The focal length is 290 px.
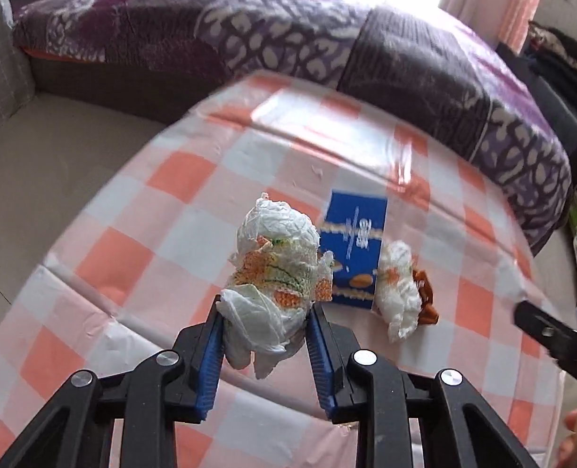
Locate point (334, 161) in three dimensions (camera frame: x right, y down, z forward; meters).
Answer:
(0.051, -0.079, 0.310)

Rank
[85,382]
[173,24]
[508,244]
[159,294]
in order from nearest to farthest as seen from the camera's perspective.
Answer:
[85,382] < [159,294] < [508,244] < [173,24]

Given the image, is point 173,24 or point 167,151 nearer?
point 167,151

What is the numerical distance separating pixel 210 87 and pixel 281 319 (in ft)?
1.78

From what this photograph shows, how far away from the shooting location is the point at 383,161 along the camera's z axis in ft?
1.08

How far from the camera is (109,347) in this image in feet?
0.59

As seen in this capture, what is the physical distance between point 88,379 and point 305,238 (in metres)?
0.10

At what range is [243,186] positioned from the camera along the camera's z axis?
0.28m

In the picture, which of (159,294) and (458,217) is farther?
(458,217)

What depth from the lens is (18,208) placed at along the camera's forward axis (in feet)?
1.57

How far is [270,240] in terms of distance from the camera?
0.12 m

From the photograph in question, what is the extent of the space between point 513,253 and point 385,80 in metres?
0.32

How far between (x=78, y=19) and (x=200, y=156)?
2.180 feet

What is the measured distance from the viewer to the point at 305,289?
0.12 m

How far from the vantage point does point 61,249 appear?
0.21 meters

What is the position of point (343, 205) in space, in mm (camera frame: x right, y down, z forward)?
(50, -26, 263)

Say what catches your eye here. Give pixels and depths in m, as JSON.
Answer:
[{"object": "tabletop", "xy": [154, 305], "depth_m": 0.207}, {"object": "blue box", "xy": [357, 251], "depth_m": 0.232}, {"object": "orange scrap", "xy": [425, 298], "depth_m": 0.236}]

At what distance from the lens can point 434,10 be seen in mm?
1005
